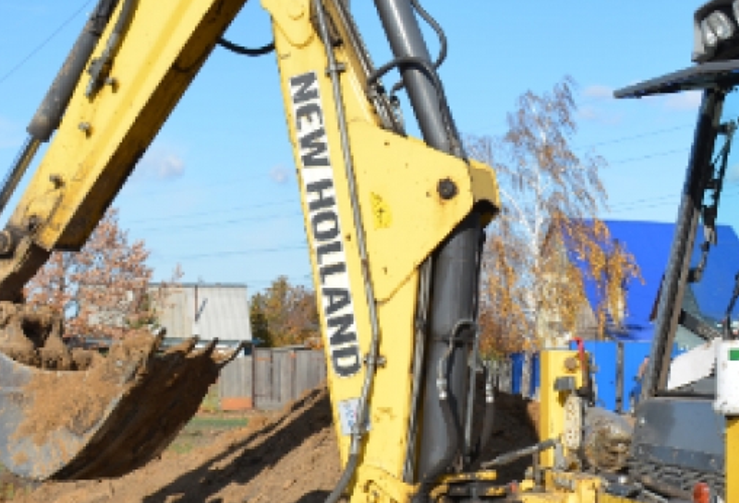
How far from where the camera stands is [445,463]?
19.2 feet

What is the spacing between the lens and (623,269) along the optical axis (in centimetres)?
2641

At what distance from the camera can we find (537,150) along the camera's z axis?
3000 cm

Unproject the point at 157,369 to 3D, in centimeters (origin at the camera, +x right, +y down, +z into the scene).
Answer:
(-106, 60, 720)

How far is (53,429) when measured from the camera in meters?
7.01

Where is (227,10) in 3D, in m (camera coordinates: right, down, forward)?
(-0.66, -1.13, 6.83)

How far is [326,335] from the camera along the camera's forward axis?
593cm

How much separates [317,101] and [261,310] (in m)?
41.3

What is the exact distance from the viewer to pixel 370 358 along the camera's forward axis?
5.82 m

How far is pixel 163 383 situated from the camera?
7264 millimetres

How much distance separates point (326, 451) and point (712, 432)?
544cm

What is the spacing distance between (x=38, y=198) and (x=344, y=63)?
2.00 meters

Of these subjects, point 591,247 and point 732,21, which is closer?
point 732,21

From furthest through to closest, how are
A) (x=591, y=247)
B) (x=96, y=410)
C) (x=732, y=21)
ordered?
(x=591, y=247)
(x=96, y=410)
(x=732, y=21)

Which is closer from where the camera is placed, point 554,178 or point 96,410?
point 96,410

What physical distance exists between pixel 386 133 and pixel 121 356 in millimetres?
2041

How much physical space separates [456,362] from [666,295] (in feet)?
3.18

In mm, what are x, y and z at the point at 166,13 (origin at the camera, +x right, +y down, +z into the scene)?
(-953, -1117, 6861)

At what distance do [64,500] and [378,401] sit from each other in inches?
254

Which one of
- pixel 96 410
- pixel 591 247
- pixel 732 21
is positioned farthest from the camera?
pixel 591 247

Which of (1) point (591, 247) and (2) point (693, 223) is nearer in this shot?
(2) point (693, 223)

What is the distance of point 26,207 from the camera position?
7.39 metres

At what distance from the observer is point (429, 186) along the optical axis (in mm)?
5820
